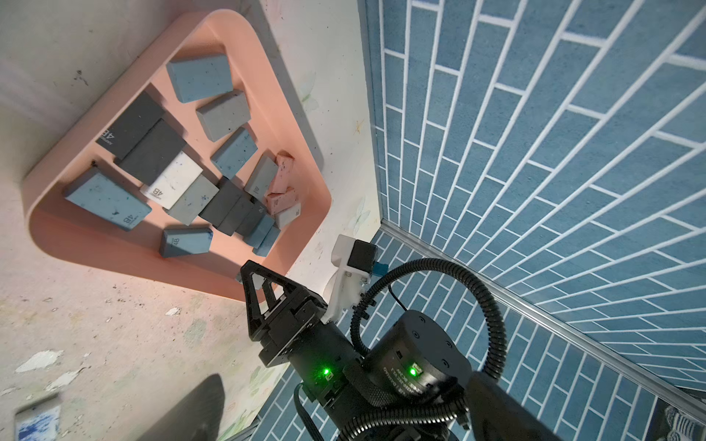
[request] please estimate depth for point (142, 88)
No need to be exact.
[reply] 14cm
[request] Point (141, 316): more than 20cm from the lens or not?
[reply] yes
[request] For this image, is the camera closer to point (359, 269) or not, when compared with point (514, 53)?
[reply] yes
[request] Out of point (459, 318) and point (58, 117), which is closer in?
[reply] point (58, 117)
